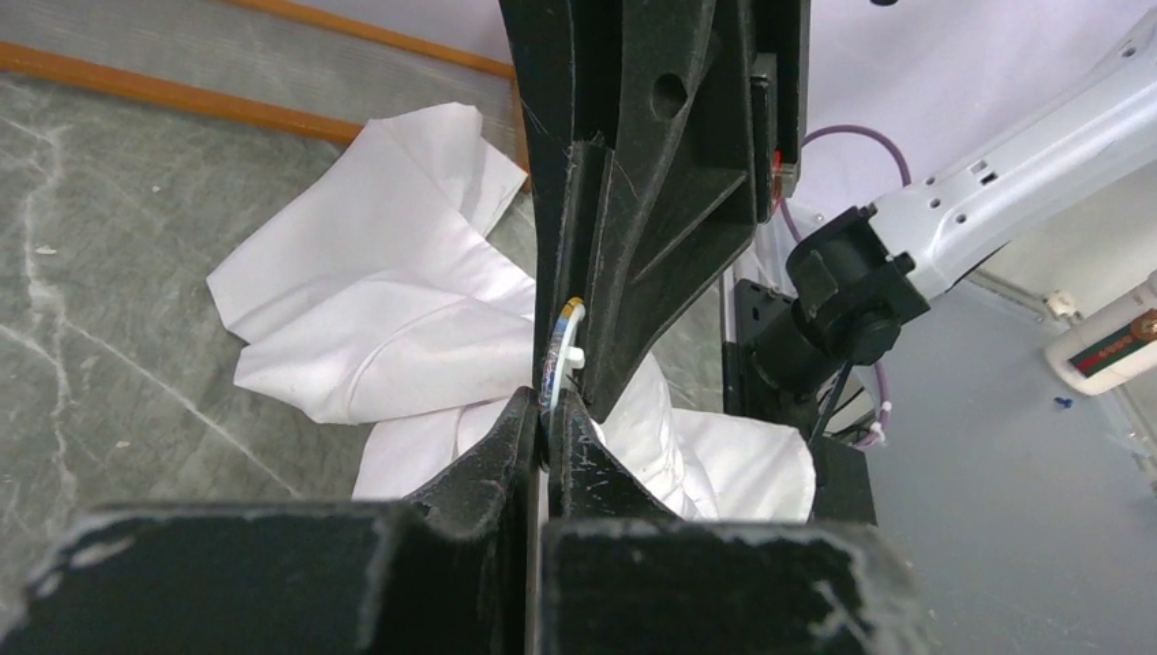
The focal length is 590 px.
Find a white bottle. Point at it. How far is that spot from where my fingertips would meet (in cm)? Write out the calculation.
Where the fingertips would meet: pixel (552, 400), depth ≈ 14.9 cm
White bottle: pixel (1103, 354), depth ≈ 63.7 cm
Forward = object depth − fingertip depth = 63.7 − 14.9 = 48.8 cm
Right of the fingertips ≈ 58.2 cm
Down from the fingertips ≈ 0.8 cm
Distance = √(forward² + right² + down²) = √(48.8² + 58.2² + 0.8²) = 76.0 cm
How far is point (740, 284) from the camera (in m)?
0.55
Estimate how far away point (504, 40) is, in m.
0.59
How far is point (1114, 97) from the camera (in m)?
0.32
